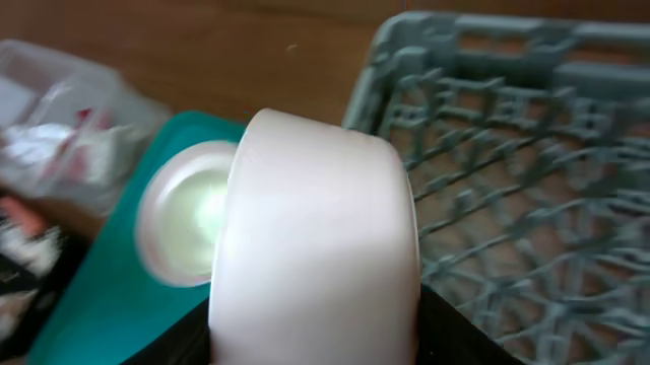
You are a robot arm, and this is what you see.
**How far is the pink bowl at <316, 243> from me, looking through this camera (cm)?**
Approximately 7.5 centimeters.

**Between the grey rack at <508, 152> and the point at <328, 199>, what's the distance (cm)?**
Approximately 31.8 centimeters.

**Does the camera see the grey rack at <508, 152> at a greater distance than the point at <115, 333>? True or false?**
False.

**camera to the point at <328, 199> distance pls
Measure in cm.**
Approximately 8.1 centimeters.

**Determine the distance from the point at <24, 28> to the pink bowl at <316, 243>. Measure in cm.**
Approximately 103.9 centimeters.

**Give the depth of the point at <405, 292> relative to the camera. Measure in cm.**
Approximately 7.9 centimeters.

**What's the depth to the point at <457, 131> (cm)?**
Approximately 35.5 centimeters.

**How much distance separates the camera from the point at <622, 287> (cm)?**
Approximately 26.5 centimeters.

